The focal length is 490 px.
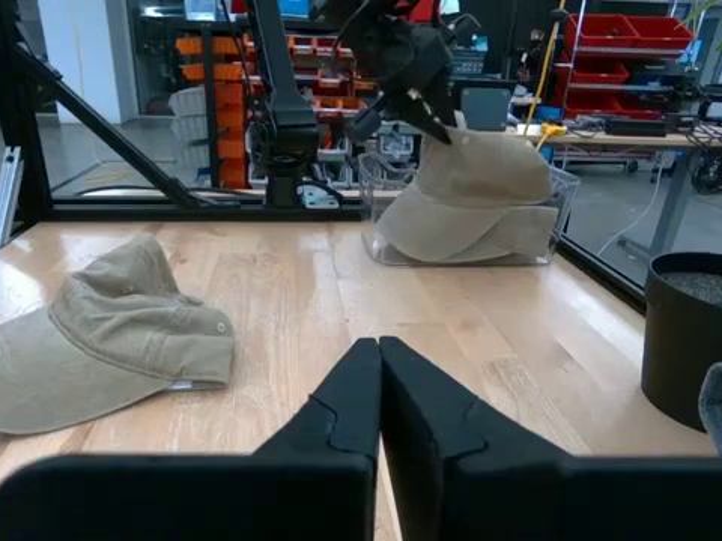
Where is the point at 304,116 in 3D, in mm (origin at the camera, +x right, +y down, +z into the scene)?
(-80, -217, 685)

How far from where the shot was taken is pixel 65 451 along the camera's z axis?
289mm

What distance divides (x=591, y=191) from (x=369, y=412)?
166.81 inches

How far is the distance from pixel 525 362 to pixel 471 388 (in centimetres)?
6.5

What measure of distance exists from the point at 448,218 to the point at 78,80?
4735 millimetres

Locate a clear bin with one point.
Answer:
(543, 226)

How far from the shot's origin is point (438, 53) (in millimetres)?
490

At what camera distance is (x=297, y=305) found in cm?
48.4

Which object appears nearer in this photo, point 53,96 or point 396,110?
point 396,110

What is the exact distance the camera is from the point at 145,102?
449.6 centimetres

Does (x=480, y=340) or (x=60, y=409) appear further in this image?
(x=480, y=340)

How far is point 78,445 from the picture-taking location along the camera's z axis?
0.964 ft

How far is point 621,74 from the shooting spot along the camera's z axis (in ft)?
11.868

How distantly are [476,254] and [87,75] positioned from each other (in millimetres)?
4743

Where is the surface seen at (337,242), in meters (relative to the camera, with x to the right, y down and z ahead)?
(-0.032, -0.037, 0.658)

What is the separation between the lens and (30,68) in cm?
59.6

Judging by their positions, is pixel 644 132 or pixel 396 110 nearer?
pixel 396 110

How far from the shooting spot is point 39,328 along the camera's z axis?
1.097ft
